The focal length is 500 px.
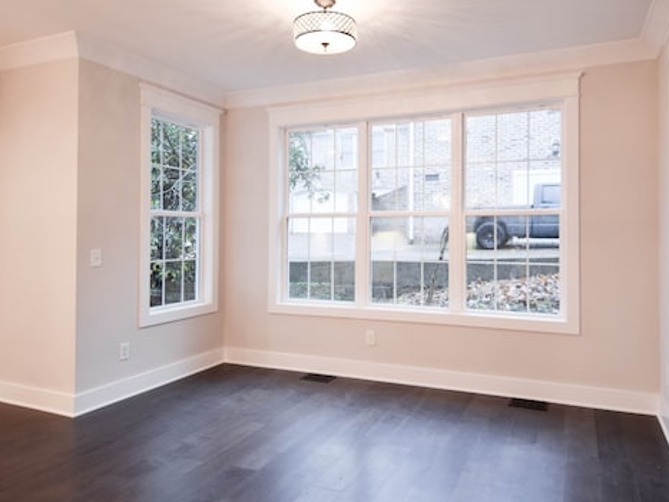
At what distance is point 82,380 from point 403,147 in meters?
3.15

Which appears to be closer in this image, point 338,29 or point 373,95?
point 338,29

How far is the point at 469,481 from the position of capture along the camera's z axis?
2.65 meters

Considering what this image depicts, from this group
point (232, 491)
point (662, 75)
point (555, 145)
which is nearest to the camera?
point (232, 491)

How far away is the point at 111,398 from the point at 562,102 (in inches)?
165

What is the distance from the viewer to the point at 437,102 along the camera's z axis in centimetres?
417

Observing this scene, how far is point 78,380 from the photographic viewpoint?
3.77m

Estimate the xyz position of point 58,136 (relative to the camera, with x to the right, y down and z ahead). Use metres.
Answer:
(-2.02, -0.84, 3.79)

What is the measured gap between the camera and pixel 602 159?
3.63 meters

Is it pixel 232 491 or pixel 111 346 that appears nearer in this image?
pixel 232 491

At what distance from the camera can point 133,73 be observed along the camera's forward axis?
405 cm

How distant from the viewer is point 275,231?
16.2 feet

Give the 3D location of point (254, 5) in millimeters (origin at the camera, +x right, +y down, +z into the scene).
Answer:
(-484, -1500, 3041)

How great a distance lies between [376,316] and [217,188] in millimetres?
2009

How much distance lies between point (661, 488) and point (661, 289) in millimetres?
1480

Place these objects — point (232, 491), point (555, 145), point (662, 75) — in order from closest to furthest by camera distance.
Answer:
point (232, 491) < point (662, 75) < point (555, 145)

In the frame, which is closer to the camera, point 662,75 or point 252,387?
point 662,75

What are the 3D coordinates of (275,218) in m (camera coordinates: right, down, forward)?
(-0.56, -0.32, 4.94)

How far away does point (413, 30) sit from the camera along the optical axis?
3.36m

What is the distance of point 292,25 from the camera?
3298mm

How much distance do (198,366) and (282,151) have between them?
2213 millimetres

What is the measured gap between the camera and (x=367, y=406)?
3.81 m

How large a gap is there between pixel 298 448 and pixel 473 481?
3.46ft
